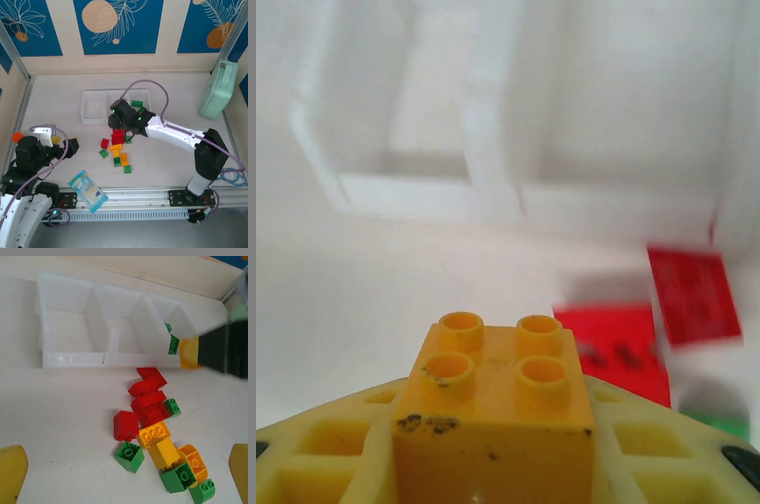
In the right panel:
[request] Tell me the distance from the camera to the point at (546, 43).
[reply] 23.2 cm
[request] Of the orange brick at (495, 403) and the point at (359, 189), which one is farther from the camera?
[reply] The point at (359, 189)
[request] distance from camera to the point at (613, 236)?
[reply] 22.3 cm
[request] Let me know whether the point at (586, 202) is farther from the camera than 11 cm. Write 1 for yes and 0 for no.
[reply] 1
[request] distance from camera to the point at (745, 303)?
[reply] 21.3 cm
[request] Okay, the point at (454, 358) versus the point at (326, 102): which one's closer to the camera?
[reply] The point at (454, 358)
